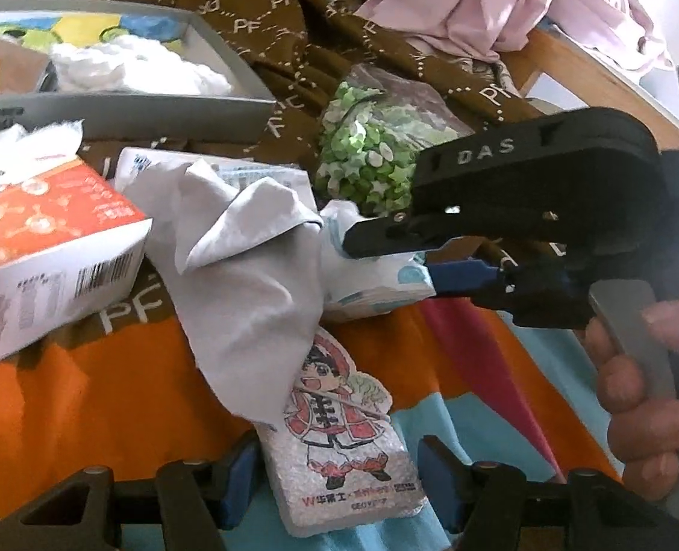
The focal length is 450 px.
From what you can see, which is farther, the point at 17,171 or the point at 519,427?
the point at 519,427

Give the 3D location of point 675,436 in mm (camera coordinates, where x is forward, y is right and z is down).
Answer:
(95, 96, 42)

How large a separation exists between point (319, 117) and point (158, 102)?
0.159 meters

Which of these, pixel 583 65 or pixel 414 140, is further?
pixel 583 65

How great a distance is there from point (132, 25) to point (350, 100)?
0.882 feet

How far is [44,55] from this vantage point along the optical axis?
0.706ft

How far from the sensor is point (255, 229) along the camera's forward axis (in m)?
0.179

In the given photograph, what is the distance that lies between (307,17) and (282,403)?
0.599 metres

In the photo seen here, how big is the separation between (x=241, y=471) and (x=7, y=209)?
0.129 metres

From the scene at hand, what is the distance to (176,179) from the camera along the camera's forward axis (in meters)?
0.195

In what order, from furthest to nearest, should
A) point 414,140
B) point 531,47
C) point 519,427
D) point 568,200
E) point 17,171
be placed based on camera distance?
1. point 531,47
2. point 414,140
3. point 519,427
4. point 17,171
5. point 568,200

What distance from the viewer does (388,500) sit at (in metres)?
0.128

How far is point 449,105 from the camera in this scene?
43.2cm

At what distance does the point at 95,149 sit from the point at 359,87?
196mm

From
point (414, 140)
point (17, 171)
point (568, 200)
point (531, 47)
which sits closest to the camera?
point (568, 200)

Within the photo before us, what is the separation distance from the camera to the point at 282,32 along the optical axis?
0.439m

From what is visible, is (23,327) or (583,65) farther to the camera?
(583,65)

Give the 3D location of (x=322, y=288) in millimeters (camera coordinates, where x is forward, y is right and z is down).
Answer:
(188, -7, 5)

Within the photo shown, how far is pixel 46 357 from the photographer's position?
0.479ft

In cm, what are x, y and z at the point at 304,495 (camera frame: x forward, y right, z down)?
(12.4, -1.1, 6.6)

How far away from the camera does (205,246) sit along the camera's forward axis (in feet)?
0.549

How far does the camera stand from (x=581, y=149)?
0.352 feet

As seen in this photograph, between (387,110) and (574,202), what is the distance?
22.2cm
